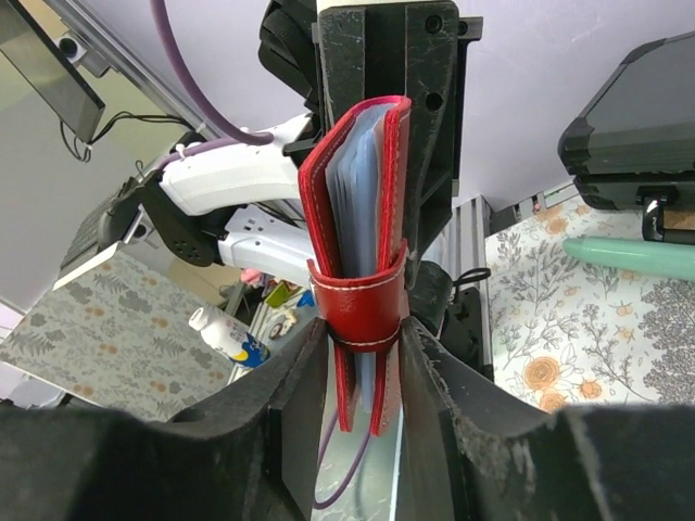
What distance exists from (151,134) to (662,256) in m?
0.753

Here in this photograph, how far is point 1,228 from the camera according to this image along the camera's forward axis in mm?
1920

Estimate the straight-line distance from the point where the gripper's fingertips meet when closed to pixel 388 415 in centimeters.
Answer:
3.4

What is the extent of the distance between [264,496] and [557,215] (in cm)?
64.6

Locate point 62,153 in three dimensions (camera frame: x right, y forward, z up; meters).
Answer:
(-1.286, 2.159, 0.482)

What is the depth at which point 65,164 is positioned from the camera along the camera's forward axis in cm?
215.1

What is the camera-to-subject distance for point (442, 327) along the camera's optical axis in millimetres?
532

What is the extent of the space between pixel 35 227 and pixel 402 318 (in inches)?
89.50

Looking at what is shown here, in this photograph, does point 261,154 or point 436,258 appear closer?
point 261,154

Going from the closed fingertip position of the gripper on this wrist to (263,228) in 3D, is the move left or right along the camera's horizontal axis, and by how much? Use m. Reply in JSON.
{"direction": "left", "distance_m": 0.098}

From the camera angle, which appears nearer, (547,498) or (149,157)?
(547,498)

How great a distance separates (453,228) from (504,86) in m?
0.233

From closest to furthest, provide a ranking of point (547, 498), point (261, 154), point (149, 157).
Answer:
point (547, 498) → point (261, 154) → point (149, 157)

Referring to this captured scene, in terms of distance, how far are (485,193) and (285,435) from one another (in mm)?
759

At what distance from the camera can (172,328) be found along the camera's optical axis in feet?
7.401

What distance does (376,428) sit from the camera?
0.155m

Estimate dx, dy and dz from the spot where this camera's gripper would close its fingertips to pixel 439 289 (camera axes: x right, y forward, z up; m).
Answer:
(0.095, 0.359, -0.011)

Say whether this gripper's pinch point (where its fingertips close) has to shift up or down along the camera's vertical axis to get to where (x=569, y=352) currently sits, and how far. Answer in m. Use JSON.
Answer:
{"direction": "down", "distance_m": 0.076}

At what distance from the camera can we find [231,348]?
33.97 inches

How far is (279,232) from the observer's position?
526 millimetres

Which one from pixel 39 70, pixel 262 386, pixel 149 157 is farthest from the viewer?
pixel 149 157

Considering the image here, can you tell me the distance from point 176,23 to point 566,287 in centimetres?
63.7

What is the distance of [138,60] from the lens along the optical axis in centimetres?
71.7

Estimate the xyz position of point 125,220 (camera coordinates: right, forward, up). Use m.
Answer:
(-0.310, 0.667, 0.055)

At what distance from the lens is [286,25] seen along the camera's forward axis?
0.289 m

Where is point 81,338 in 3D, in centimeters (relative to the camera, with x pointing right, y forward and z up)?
(-110.4, 198.2, -32.4)

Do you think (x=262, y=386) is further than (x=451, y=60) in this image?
No
